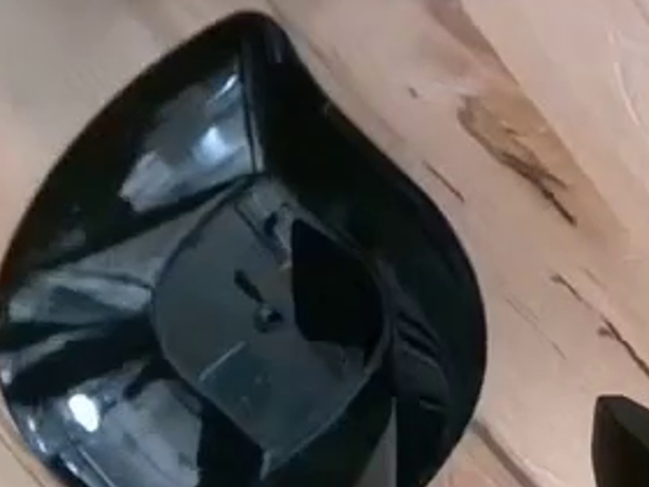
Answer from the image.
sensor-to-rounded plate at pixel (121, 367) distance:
0.14 m
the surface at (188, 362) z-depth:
0.14 m
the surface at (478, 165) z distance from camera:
0.14 m
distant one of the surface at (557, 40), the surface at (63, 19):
the surface at (63, 19)
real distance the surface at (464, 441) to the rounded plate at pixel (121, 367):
0.07 m
